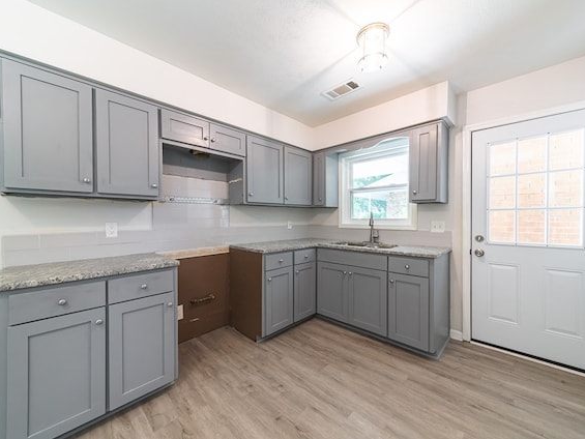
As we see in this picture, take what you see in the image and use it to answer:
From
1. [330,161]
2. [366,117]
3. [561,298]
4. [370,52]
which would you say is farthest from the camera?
[330,161]

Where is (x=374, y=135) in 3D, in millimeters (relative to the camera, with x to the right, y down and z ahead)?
(957, -981, 2769)

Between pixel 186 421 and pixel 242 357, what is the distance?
70 cm

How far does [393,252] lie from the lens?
7.35ft

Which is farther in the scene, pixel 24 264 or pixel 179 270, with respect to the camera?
pixel 179 270

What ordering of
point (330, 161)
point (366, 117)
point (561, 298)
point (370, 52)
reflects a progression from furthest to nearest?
point (330, 161) → point (366, 117) → point (561, 298) → point (370, 52)

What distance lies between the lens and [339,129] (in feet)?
10.3

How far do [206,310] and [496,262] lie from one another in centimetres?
294

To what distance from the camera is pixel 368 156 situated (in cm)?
320

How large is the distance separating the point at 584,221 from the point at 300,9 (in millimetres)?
2654

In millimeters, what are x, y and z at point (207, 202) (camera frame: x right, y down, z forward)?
(-915, -185, 2616)

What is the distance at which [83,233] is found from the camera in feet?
6.09

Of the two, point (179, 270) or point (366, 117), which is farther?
point (366, 117)

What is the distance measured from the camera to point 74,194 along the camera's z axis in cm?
162

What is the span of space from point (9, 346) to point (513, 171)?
3725 mm

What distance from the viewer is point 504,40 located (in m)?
1.72

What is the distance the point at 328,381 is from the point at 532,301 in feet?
6.33

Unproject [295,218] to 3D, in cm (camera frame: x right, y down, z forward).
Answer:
(6, -1, 358)

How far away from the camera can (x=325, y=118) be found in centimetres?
316

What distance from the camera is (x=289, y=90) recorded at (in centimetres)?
248

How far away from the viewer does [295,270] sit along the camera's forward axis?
2668 millimetres

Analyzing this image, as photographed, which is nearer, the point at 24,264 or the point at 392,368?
the point at 24,264

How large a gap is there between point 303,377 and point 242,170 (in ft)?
6.61
